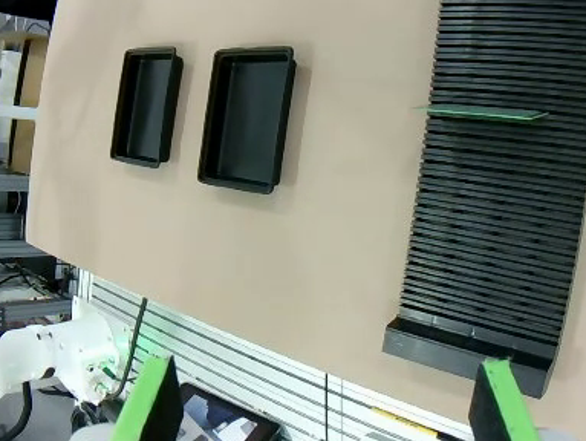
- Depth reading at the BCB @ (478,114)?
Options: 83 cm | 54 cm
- 54 cm
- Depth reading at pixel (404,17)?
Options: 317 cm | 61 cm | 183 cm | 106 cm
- 61 cm
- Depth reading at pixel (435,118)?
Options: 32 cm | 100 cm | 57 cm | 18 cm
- 57 cm
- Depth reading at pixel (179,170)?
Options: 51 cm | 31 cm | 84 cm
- 84 cm
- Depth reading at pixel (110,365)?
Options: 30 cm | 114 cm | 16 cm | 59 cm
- 114 cm
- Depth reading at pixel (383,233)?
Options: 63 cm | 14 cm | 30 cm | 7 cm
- 63 cm
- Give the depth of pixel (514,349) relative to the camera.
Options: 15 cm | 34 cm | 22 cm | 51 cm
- 51 cm
